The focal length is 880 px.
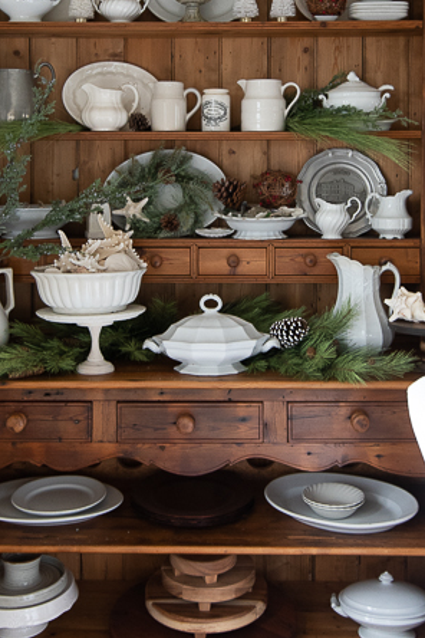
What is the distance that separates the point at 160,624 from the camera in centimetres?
244

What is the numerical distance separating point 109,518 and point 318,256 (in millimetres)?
880

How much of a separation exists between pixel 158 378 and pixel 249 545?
459mm

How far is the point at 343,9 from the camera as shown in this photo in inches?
91.7

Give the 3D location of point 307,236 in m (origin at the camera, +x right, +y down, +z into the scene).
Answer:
(0.28, -0.24, 2.54)

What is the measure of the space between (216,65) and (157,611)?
1499 mm

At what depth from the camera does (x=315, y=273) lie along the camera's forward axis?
7.83 ft

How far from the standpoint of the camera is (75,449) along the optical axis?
7.33 feet

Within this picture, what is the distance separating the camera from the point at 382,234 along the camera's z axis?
94.4 inches

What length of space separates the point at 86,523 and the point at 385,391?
834mm

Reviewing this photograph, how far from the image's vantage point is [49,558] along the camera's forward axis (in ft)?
8.40

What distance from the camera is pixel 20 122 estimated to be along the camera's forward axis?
2353mm

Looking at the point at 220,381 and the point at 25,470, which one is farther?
the point at 25,470

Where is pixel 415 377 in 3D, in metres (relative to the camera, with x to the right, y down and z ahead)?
(0.50, 0.14, 2.19)

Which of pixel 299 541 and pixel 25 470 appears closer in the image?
pixel 299 541

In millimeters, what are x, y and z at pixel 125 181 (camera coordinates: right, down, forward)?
(-244, -385, 2442)

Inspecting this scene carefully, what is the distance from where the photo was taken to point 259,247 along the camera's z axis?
2376 millimetres

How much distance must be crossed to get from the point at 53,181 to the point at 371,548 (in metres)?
1.32

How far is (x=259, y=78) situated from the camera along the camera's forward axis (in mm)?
2475

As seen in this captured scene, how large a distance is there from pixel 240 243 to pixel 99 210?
0.39 m

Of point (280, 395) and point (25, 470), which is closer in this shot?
point (280, 395)
